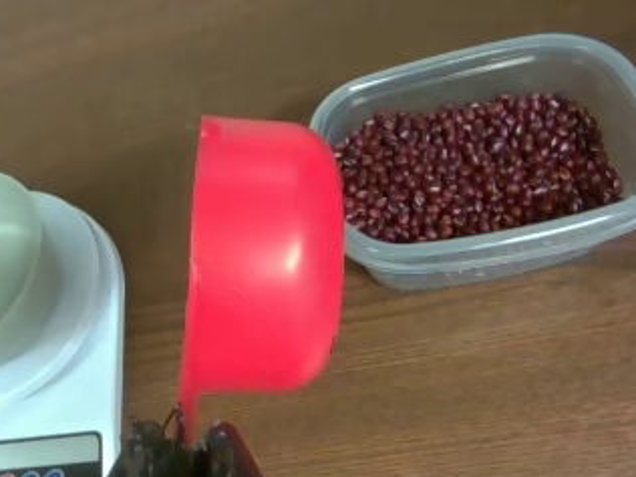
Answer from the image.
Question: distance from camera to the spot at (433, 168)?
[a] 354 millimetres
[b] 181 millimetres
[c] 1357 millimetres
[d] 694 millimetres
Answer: [a]

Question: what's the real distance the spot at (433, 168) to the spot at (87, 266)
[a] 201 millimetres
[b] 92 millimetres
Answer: [a]

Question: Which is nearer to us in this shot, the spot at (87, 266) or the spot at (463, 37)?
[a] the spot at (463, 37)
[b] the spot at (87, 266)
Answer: [b]

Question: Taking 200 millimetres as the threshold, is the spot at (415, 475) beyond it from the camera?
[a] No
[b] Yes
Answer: [b]

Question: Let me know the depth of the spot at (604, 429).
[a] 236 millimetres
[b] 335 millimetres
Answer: [b]

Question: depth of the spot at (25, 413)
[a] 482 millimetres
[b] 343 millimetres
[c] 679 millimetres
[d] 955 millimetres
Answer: [b]

